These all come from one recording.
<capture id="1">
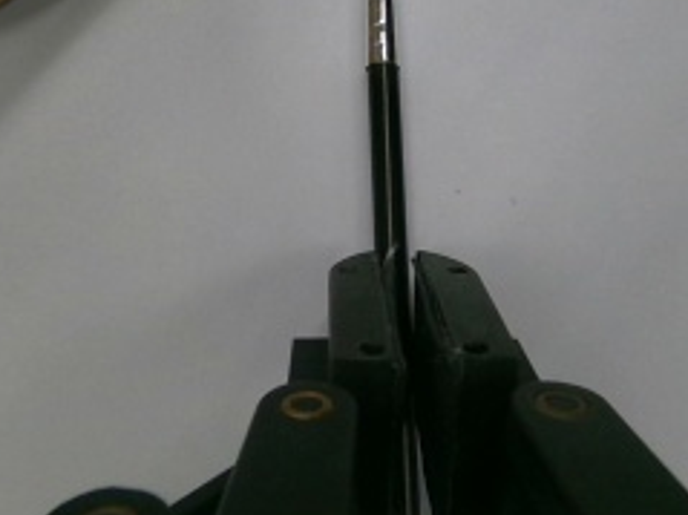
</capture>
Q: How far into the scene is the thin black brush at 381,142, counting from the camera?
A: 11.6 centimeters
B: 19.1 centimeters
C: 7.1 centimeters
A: A: 11.6 centimeters
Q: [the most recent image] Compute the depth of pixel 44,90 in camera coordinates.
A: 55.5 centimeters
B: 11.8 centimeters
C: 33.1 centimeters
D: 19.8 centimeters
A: B: 11.8 centimeters
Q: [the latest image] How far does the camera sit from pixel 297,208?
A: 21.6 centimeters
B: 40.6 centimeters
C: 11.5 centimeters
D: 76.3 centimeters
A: C: 11.5 centimeters
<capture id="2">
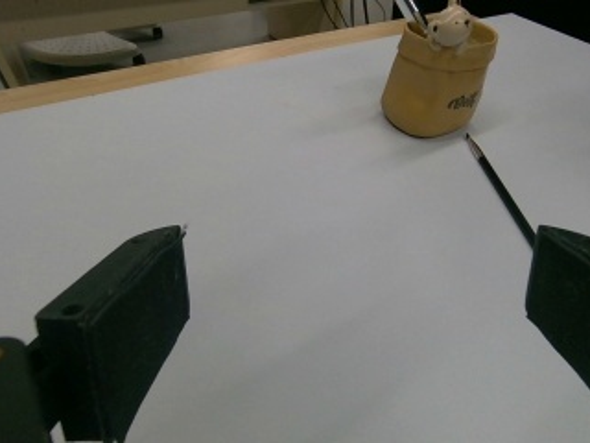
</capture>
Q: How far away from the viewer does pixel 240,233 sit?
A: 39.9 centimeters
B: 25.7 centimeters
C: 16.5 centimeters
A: B: 25.7 centimeters
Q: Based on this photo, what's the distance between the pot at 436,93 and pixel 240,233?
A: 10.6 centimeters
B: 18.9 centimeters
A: B: 18.9 centimeters
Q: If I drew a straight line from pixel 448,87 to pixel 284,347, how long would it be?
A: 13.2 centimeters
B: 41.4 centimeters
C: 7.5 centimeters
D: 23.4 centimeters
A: D: 23.4 centimeters
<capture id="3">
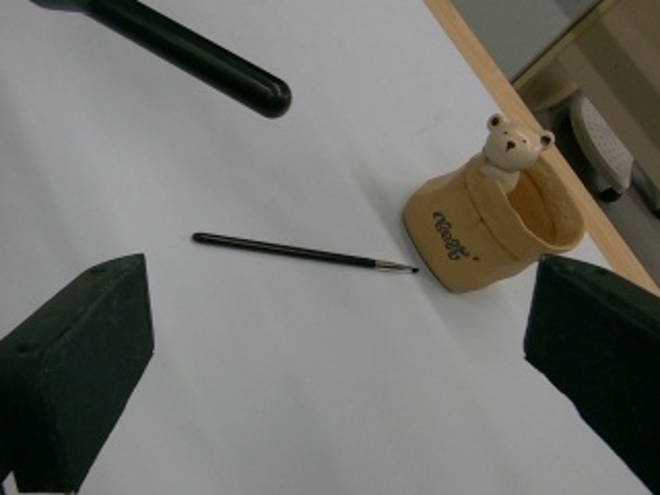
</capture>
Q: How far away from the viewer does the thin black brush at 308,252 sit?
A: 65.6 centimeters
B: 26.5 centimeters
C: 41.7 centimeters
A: B: 26.5 centimeters
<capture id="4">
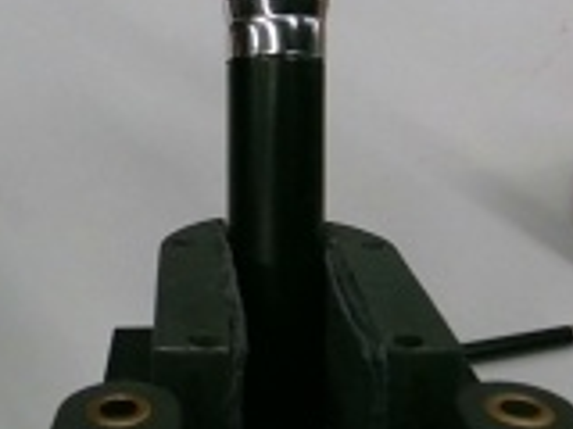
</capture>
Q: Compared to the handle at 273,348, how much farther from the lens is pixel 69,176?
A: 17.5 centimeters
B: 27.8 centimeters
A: A: 17.5 centimeters
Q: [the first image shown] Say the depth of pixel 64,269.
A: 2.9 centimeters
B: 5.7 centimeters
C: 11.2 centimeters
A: C: 11.2 centimeters
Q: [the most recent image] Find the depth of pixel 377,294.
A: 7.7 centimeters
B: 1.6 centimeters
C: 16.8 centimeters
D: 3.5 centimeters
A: A: 7.7 centimeters
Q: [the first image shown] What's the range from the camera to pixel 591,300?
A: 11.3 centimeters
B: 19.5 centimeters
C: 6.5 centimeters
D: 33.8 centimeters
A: A: 11.3 centimeters
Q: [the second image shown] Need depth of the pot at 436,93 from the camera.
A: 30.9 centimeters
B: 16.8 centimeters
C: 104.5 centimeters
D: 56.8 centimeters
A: A: 30.9 centimeters
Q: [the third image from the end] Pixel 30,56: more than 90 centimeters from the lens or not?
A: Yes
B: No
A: A: Yes
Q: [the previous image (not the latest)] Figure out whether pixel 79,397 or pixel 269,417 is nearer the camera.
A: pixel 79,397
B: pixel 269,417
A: A: pixel 79,397
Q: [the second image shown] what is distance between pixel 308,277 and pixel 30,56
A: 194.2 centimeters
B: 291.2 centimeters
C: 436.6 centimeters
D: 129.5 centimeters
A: A: 194.2 centimeters
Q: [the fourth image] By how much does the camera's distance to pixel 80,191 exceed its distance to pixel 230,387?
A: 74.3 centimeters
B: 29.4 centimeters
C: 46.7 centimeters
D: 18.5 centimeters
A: D: 18.5 centimeters
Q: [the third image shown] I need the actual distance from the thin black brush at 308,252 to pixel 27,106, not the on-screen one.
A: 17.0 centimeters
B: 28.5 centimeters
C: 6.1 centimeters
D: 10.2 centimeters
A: A: 17.0 centimeters
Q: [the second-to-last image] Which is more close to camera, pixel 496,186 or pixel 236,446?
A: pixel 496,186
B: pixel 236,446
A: B: pixel 236,446
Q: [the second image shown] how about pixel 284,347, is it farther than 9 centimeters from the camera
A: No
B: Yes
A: B: Yes
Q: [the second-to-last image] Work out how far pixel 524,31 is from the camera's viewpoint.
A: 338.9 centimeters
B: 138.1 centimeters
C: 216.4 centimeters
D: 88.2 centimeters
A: B: 138.1 centimeters
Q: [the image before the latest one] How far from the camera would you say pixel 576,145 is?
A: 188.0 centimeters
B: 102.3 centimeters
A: A: 188.0 centimeters
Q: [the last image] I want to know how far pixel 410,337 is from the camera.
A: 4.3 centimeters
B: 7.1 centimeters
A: B: 7.1 centimeters
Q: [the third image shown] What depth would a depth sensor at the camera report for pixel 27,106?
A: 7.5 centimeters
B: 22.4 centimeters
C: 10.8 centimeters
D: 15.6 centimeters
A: B: 22.4 centimeters
